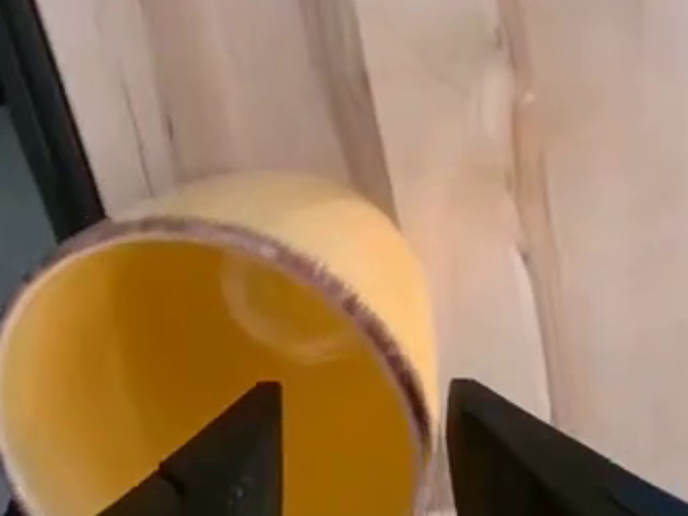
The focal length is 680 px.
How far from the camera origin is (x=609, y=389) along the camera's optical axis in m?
0.22

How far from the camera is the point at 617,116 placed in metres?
0.19

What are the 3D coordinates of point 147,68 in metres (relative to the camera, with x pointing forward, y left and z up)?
(0.208, 0.060, 0.058)

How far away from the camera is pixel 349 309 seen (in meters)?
0.11

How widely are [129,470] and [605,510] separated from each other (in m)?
0.12

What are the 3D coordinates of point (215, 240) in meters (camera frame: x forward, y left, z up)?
(0.109, 0.021, 0.003)

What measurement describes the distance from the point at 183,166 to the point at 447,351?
0.10 metres

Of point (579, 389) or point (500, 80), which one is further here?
point (579, 389)

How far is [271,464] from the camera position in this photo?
0.279ft

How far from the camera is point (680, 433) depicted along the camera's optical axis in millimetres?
216

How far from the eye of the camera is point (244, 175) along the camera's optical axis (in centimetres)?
20.4

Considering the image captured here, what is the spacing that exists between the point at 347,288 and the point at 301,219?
0.03 meters

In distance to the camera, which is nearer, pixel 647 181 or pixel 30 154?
pixel 647 181

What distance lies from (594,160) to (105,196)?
152mm

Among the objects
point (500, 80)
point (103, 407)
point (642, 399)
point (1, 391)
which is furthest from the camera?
point (642, 399)

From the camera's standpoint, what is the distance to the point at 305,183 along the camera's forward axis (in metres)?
0.20

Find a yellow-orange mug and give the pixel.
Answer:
(227, 399)

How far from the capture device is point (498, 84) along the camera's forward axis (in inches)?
7.66
